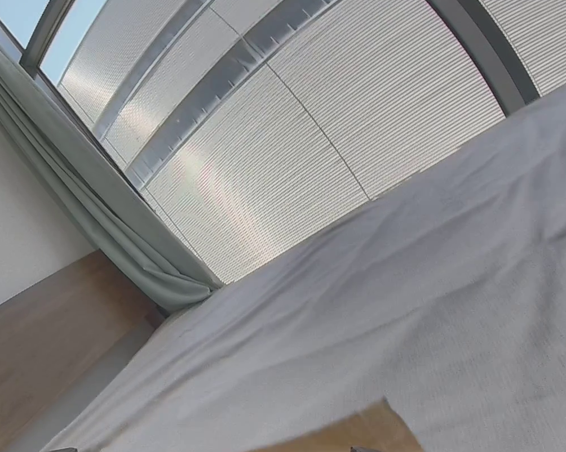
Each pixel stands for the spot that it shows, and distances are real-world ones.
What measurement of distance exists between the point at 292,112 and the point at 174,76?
503mm

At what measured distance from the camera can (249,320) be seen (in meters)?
0.572

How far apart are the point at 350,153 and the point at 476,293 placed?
86.8cm

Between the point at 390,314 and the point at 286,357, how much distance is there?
5.52 inches

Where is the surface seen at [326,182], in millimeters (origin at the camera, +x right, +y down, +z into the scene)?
(156, -157, 1098)

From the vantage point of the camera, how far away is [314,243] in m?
0.866

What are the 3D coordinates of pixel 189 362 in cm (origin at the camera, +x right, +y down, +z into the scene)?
(-18.5, 27.3, 52.7)

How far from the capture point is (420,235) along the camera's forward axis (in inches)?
18.05

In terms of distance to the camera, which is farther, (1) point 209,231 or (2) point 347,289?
(1) point 209,231

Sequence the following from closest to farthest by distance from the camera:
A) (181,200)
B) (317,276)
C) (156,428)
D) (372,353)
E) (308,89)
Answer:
(372,353)
(156,428)
(317,276)
(308,89)
(181,200)

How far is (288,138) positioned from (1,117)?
1.371 m

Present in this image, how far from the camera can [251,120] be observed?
109.9cm

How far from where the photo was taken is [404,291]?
1.101ft

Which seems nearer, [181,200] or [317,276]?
[317,276]

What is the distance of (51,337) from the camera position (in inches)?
30.25

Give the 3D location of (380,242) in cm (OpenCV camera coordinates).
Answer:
(17.8, 2.6, 54.5)

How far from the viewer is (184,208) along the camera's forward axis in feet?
3.975

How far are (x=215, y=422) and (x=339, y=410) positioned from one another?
0.166 m

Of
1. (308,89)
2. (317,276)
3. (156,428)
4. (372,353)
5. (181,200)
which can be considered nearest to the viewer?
(372,353)

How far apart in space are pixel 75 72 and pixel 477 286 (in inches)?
67.30

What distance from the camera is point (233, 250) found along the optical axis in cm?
121.3

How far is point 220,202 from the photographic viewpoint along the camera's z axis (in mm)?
1180

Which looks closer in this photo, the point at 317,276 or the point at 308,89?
the point at 317,276
